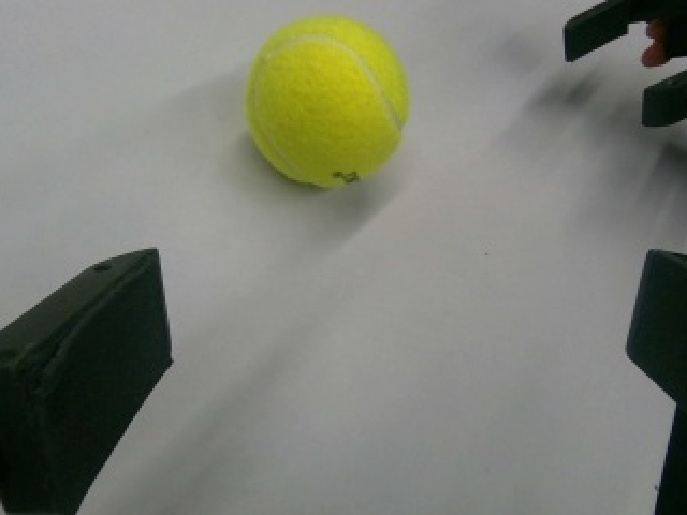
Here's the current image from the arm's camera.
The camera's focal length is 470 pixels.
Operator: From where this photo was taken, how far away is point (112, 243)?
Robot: 169 millimeters
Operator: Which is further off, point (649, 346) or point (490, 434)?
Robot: point (490, 434)
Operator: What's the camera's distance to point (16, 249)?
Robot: 158 millimeters
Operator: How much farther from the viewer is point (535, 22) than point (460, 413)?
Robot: 173 millimeters
